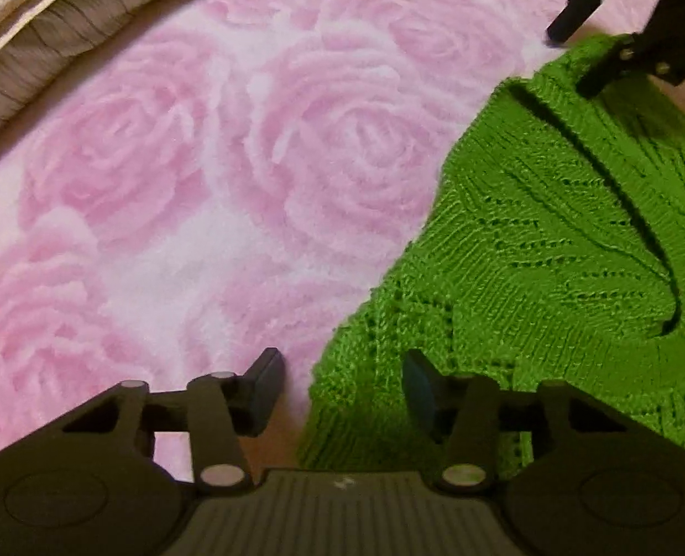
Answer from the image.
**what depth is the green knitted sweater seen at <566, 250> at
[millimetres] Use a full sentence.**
The green knitted sweater seen at <566, 250> sits 173 millimetres from the camera.

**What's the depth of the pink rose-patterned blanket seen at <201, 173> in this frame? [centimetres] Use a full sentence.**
The camera is separated from the pink rose-patterned blanket seen at <201, 173> by 17.8 centimetres.

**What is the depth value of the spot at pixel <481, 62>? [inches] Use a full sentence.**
From the lens, the spot at pixel <481, 62> is about 8.2 inches away.

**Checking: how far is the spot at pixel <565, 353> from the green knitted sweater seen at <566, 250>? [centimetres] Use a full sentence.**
From the spot at pixel <565, 353> to the green knitted sweater seen at <566, 250> it is 4.9 centimetres.

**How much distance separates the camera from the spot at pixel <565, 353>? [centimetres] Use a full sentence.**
Along the camera's viewing axis, the spot at pixel <565, 353> is 15.7 centimetres out.

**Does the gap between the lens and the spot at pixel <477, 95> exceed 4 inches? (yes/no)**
yes

